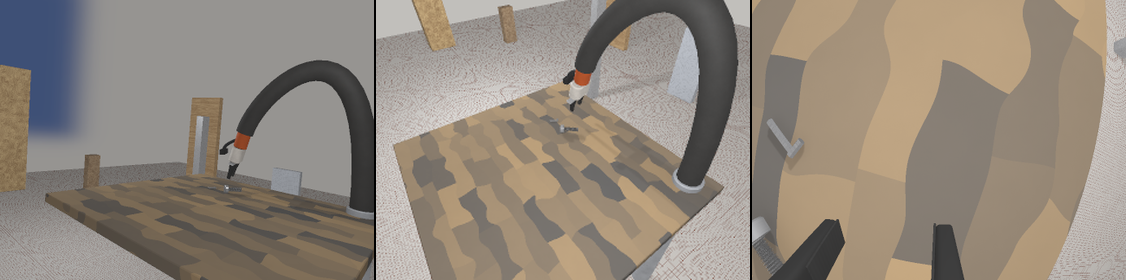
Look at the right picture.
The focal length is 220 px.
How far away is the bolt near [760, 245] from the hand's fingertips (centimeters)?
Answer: 11.2 cm.
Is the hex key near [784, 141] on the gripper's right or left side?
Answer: Left.
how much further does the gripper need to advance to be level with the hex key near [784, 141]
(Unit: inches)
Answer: 1.7 in.
